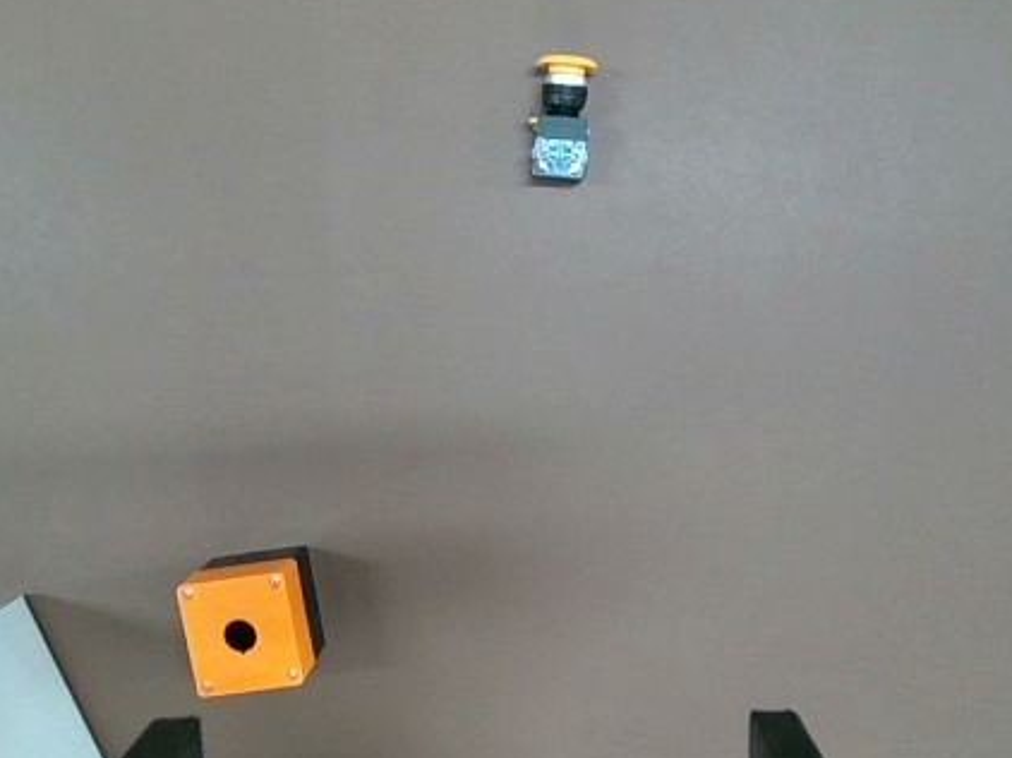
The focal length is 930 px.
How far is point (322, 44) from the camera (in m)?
0.62
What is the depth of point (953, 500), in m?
0.65
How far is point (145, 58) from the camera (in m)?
0.62
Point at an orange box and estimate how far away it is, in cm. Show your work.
Location: (253, 627)
Endpoints: (185, 632), (318, 613)
Apparent size = √((318 − 185)² + (632 − 613)²) = 134 px
Physical size ≈ 8.6 cm
Distance = focal length × physical size ÷ apparent size = 930 × 8.6 ÷ 134 = 59.7 cm
